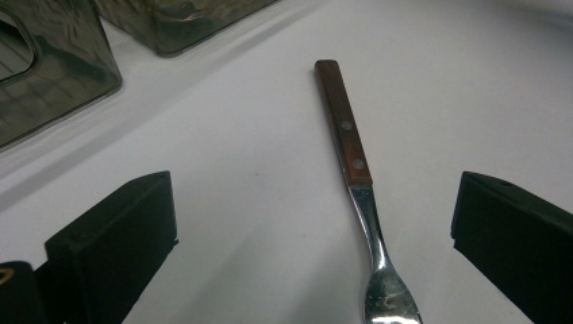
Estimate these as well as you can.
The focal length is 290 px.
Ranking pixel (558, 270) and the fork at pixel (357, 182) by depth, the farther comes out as the fork at pixel (357, 182).
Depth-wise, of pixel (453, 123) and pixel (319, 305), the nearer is pixel (319, 305).
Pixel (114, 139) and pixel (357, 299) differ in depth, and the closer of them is pixel (357, 299).
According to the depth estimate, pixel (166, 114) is 6.6 inches from the camera.
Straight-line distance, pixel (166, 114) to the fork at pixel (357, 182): 4.4 inches.
